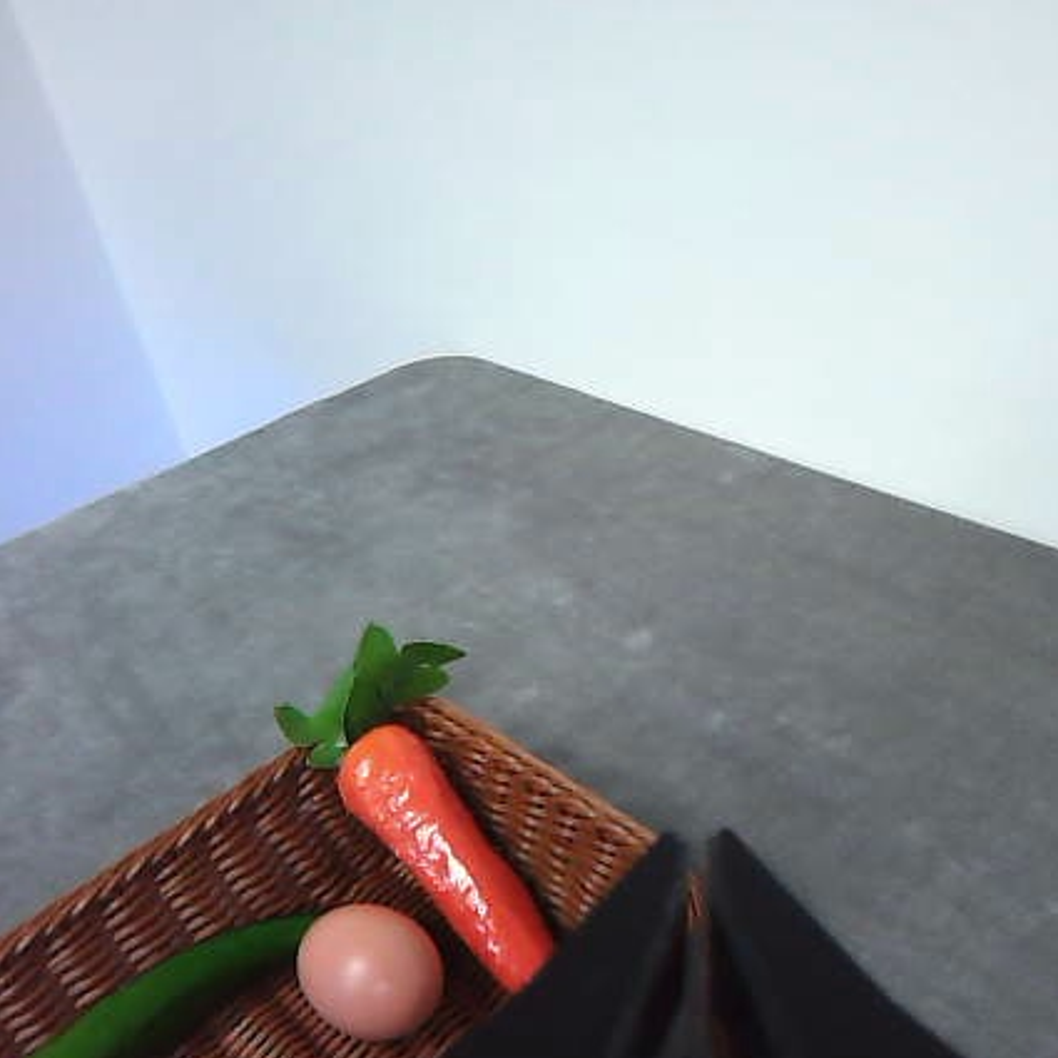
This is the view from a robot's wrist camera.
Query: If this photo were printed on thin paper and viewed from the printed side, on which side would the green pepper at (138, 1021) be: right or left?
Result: left
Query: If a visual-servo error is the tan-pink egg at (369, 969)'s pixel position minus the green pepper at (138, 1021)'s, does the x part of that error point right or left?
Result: right
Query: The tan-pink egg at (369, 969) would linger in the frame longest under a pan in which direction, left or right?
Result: left
